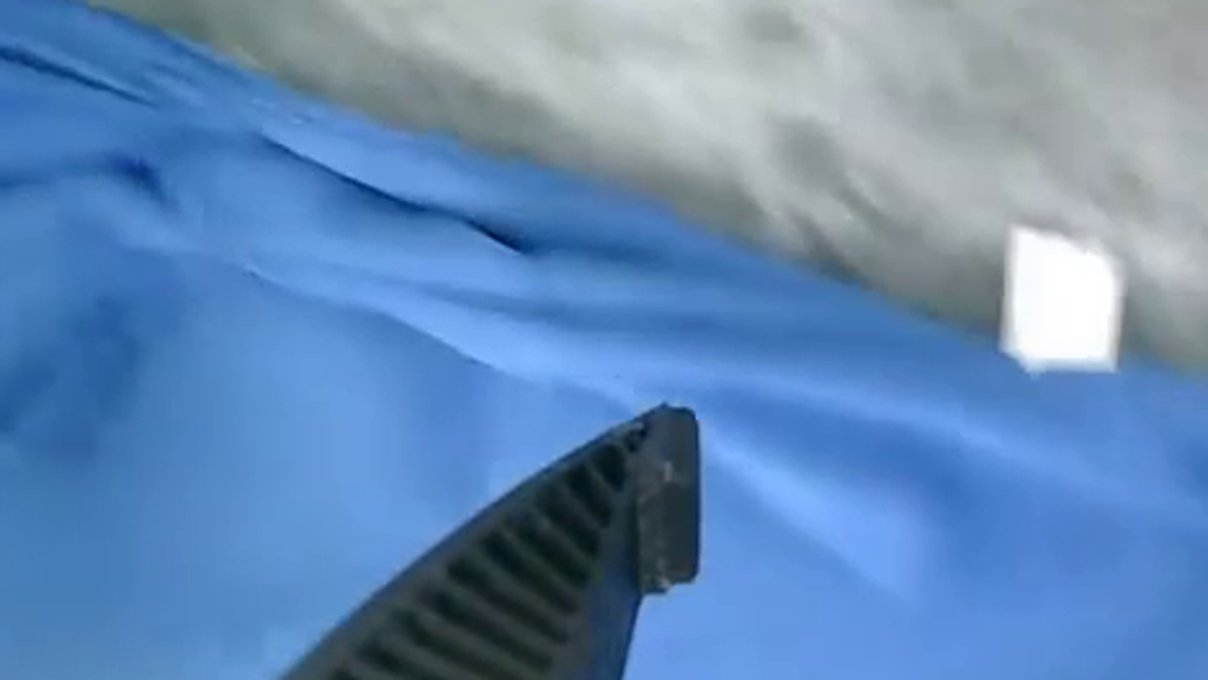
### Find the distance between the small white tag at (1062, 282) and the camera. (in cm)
16.8 cm

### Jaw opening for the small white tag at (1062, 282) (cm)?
1.7 cm

